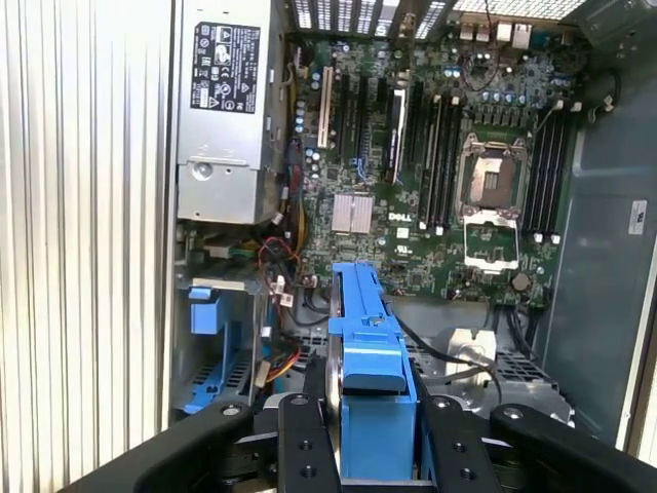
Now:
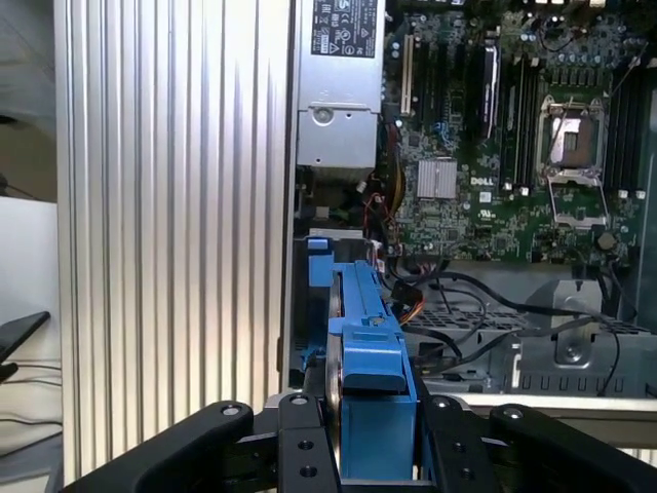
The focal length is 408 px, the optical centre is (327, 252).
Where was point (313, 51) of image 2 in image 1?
[192, 105]
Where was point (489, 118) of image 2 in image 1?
[394, 163]
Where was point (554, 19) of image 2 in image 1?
[480, 56]
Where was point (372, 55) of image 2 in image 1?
[252, 111]
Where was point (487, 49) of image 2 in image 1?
[395, 93]
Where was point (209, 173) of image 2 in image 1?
[133, 193]
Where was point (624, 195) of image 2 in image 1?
[539, 239]
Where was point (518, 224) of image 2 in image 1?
[435, 261]
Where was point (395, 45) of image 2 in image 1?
[315, 76]
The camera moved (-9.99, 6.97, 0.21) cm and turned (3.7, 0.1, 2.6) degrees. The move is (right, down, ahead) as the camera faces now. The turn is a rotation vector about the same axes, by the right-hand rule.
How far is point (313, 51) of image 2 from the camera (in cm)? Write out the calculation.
In image 1: (192, 105)
Lens distortion: small
With the camera's turn undone = (192, 105) rotated by (-3.7, -0.1, -2.6) degrees = (188, 140)
Parallax in x = 188 - 313 = -125 px
Pixels from centre = 188 - 327 = -139 px
Depth = (focal length * move right - pixels from centre * move ahead) / parallax = (408 * (-9.99) - (-139) * 0.21) / (-125) = (-4075.92 - (-29.19)) / (-125) = -4046.73 / (-125) = 32.4 cm
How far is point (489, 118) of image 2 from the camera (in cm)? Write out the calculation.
In image 1: (394, 163)
Lens distortion: small
With the camera's turn undone = (394, 163) rotated by (-3.7, -0.1, -2.6) degrees = (389, 187)
Parallax in x = 389 - 489 = -100 px
Pixels from centre = 389 - 327 = 62 px
Depth = (focal length * move right - pixels from centre * move ahead) / parallax = (408 * (-9.99) - 62 * 0.21) / (-100) = (-4075.92 - 13.02) / (-100) = -4088.94 / (-100) = 40.9 cm
